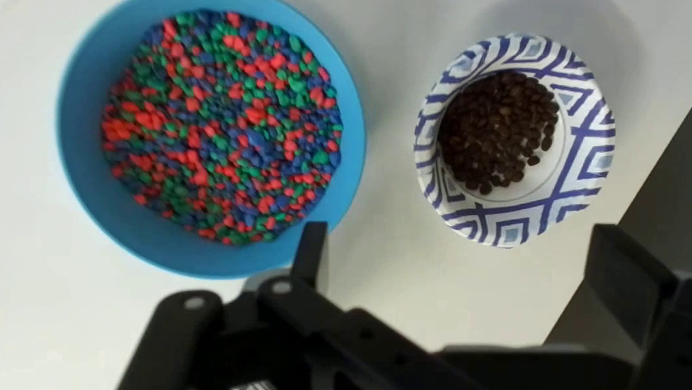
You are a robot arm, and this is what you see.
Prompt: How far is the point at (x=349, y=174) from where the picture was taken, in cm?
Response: Looks like 32.1 cm.

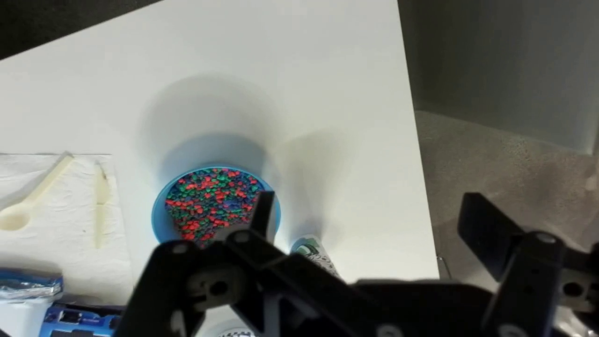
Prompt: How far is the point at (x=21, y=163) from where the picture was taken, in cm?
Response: Looks like 45.3 cm.

